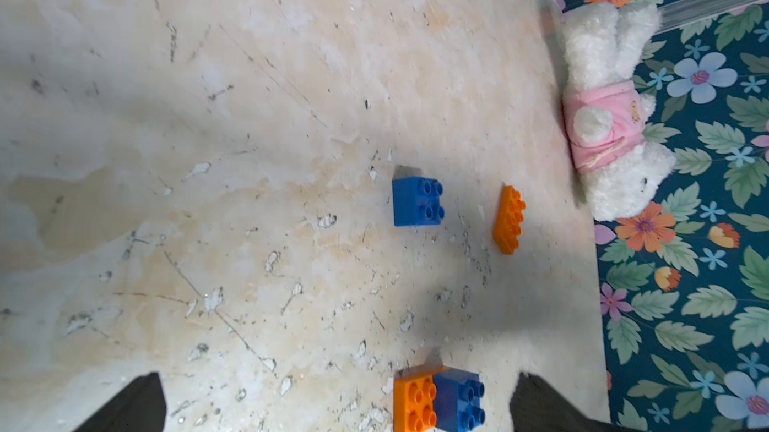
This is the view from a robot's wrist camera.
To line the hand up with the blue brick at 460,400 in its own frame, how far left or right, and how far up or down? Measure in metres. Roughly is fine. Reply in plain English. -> To center the blue brick at 460,400 on the tool axis, the gripper moves 0.08 metres to the right and 0.14 metres down.
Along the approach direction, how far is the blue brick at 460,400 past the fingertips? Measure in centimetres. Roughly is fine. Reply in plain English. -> Depth-wise, along the approach, the blue brick at 460,400 lies in front of the fingers by 9 centimetres.
